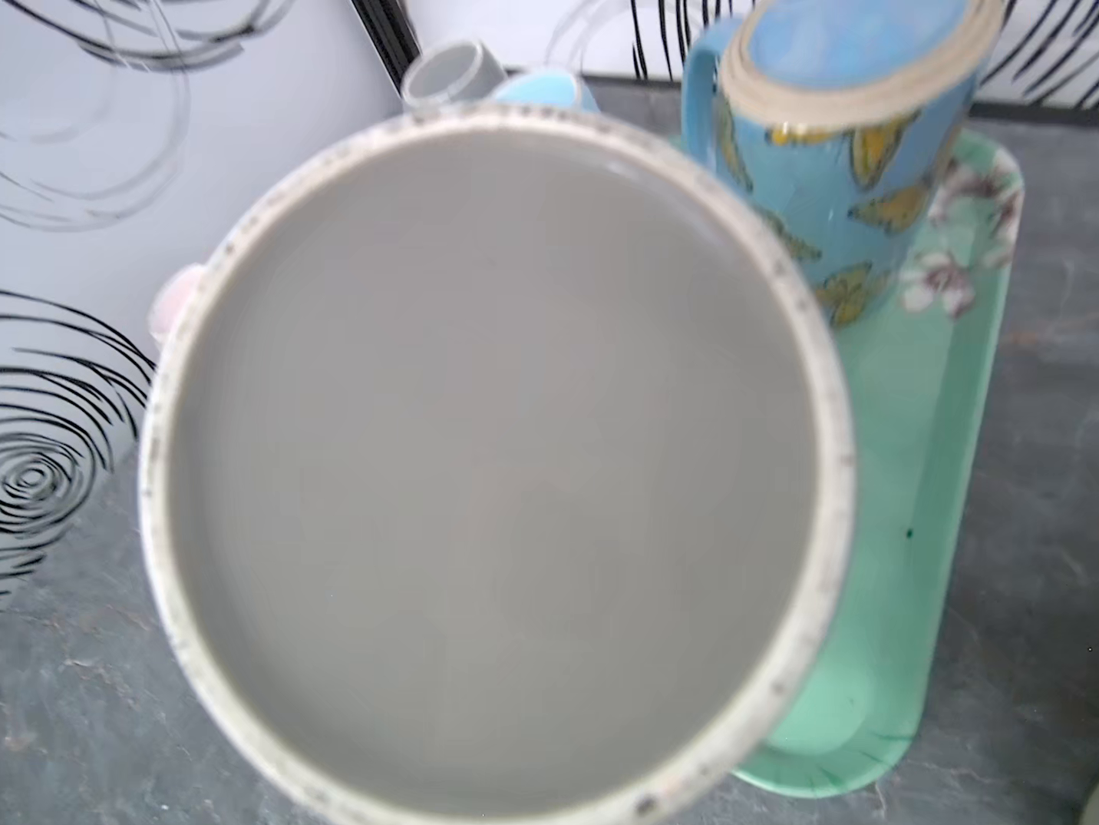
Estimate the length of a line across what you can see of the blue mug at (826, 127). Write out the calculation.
Real size: about 12.7 cm
Edges: (684, 72), (942, 172)
Size in the image = sqrt((942 - 684)^2 + (172 - 72)^2) = 277 px
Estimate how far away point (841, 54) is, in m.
0.178
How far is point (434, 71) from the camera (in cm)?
30.4
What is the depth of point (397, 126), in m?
0.067
